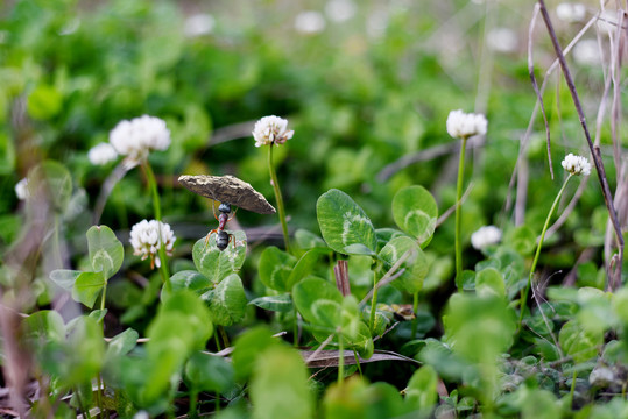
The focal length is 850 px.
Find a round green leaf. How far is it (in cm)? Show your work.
Pixel: (345, 224)
Edges: (322, 194), (368, 254)
Size in the image = √((368 - 322)² + (254 - 194)²) = 76 px
True size ≈ 2.6 cm
Distance = focal length · true size / size in the image = 850 · 2.6 / 76 = 29.1 cm
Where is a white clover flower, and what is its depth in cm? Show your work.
Pixel: (140, 136)
Edges: (110, 141), (169, 132)
Size in the image = √((169 - 110)² + (141 - 132)²) = 60 px
True size ≈ 1.9 cm
Distance = focal length · true size / size in the image = 850 · 1.9 / 60 = 26.9 cm
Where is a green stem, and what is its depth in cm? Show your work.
Pixel: (538, 250)
Edges: (519, 327), (570, 174)
Size in the image = √((570 - 519)² + (327 - 174)²) = 161 px
True size ≈ 5.8 cm
Distance = focal length · true size / size in the image = 850 · 5.8 / 161 = 30.6 cm
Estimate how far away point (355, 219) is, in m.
0.290
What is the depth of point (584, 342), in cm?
27.0
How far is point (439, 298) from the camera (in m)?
0.367
